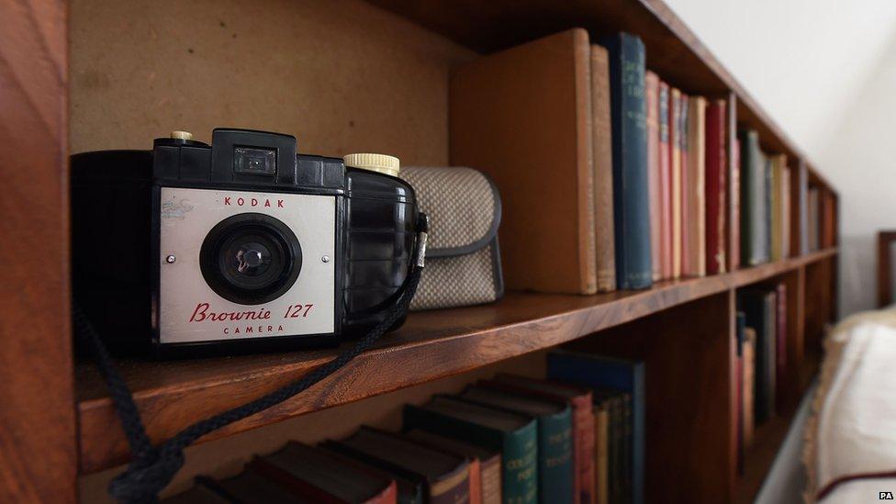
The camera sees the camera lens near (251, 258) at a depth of 20.8cm.
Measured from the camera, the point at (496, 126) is 43.6cm away.
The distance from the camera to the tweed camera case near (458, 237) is 33.4cm.
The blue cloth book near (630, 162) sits 40.4cm from the camera.
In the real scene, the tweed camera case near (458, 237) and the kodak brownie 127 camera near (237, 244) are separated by 15.0cm, point to point.
